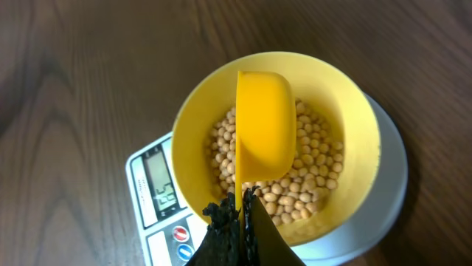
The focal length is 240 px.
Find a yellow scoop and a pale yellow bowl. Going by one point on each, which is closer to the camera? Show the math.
Yellow scoop: at (266, 126), depth ≈ 11.2 cm
Pale yellow bowl: at (323, 87), depth ≈ 15.9 cm
Compare the depths: 11.2 < 15.9
Answer: yellow scoop
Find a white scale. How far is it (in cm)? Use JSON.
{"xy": [171, 227], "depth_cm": 19.4}
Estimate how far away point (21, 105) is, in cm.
32.5
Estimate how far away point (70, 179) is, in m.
0.259
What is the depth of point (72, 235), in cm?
23.2
